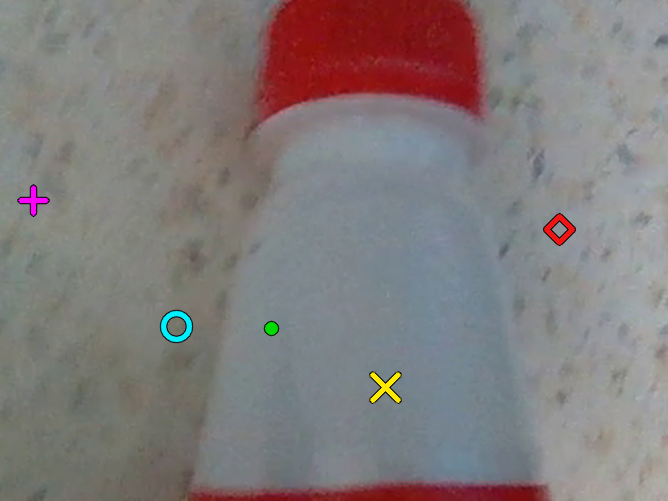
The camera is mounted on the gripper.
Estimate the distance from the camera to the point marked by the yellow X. around 8.3 cm
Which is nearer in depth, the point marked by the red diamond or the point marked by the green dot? the point marked by the green dot
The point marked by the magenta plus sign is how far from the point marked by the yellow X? around 5.5 cm
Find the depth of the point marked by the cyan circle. around 11.2 cm
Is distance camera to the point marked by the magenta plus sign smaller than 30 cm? yes
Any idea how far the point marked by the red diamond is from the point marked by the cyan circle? around 6.9 cm
